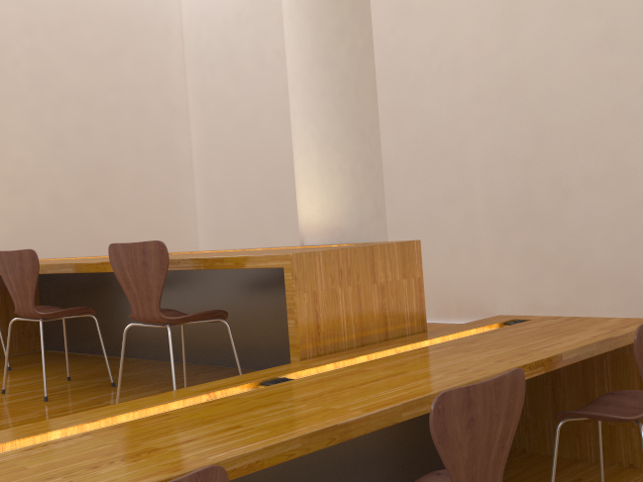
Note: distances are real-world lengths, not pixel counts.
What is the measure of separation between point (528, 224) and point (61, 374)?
9.29 feet

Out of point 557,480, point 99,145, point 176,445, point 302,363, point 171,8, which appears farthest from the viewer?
point 171,8

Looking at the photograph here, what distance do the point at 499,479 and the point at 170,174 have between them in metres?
5.52

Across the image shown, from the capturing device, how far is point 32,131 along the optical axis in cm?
636

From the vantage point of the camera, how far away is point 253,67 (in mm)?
6862

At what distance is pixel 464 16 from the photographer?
552 centimetres

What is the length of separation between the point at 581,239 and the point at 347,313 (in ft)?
7.46

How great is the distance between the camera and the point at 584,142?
5044mm

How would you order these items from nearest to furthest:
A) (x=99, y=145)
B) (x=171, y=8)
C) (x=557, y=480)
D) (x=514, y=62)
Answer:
(x=557, y=480), (x=514, y=62), (x=99, y=145), (x=171, y=8)

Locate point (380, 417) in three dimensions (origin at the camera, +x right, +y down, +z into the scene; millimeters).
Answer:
(149, 442, 2222)

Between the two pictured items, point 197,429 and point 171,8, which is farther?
point 171,8

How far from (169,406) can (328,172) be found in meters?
1.82

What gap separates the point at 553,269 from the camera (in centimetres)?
523

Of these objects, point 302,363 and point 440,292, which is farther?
point 440,292

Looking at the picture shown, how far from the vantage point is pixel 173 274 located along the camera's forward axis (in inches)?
188

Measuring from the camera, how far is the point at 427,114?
5.76 m

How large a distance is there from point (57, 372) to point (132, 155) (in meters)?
2.63

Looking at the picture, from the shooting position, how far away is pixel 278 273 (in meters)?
4.22

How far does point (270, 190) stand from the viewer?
6.81m

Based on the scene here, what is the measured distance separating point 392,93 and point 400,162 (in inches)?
18.6

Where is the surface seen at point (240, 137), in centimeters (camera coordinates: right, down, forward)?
(-65, -83, 701)

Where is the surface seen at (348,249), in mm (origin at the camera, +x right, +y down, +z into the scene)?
(101, 33, 3338)

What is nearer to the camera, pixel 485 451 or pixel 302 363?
pixel 485 451
